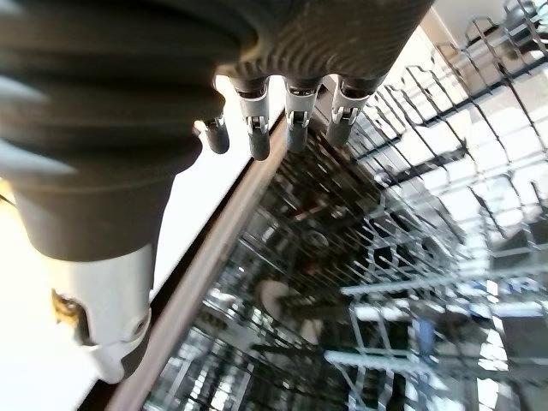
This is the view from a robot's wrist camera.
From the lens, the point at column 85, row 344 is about 69 millimetres away.
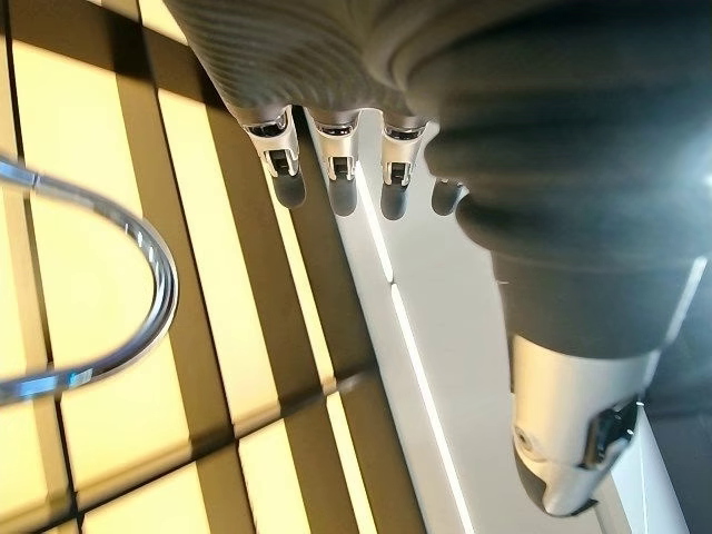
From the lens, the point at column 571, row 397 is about 73 millimetres away.
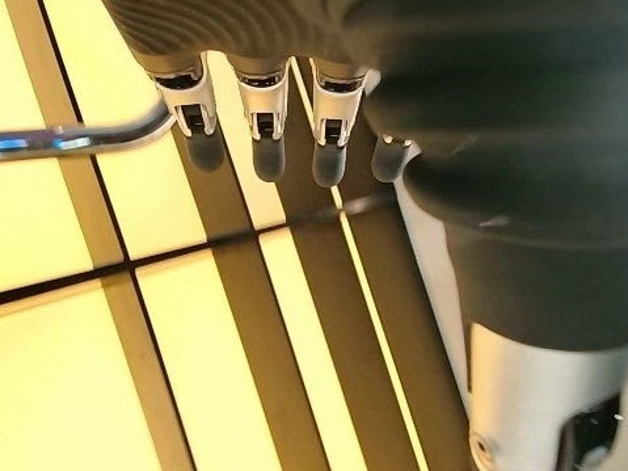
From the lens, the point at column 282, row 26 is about 82 millimetres away.
